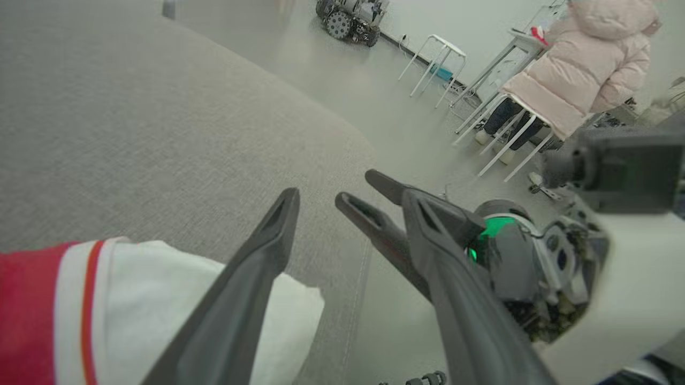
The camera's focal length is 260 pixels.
What distance is the point at x=305, y=27 from the camera at? I need it in feet. Tell me briefly.
7.4 ft or so.
depth of the pink padded jacket at x=578, y=70
I need it in feet. Tell me briefly.
4.4 ft from the camera.
Does the camera see the point at x=483, y=20 at a greater distance than the wheeled machine at x=350, y=18?
yes
What depth would a depth sensor at the camera report for the point at x=192, y=106? I need it in feet. Tell me briefly.
Somewhere near 0.9 ft.
Length of the straight line joining the wheeled machine at x=350, y=18 and the pink padded jacket at x=578, y=70? I need it in feet. Tell me briefly.
Roughly 5.7 ft.
